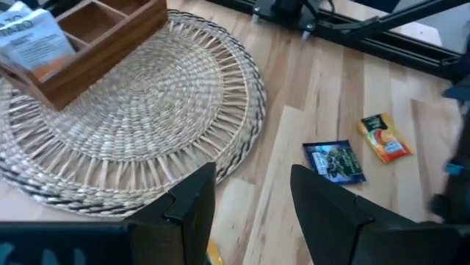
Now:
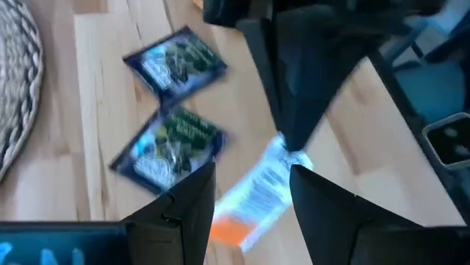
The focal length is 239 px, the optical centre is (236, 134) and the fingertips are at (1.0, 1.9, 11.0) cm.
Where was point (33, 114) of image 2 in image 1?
[247, 153]
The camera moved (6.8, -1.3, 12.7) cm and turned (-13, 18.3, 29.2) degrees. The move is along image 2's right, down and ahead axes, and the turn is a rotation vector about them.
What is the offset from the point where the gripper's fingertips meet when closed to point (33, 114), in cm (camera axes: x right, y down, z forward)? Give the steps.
Same point in image 1: (247, 153)
Lens distortion: small
With the camera's turn undone = (247, 153) rotated by (13, -18.3, -29.2) degrees = (166, 112)
Parallax in x = 166 - 33 = 133 px
Pixels from centre = 166 - 236 = -70 px
Depth = (focal length * move right - pixels from centre * move ahead) / parallax = (239 * 6.8 - (-70) * 12.7) / 133 = (1625.2 - (-889)) / 133 = 2514.2 / 133 = 18.9 cm
Right of the camera: about -16.3 cm
Down from the camera: about -1.6 cm
Offset = (right, down, depth) - fingertips = (-16.3, -1.6, 18.9) - (1.0, 1.9, 11.0) = (-17.3, -3.5, 7.9) cm
Between the fingers? no
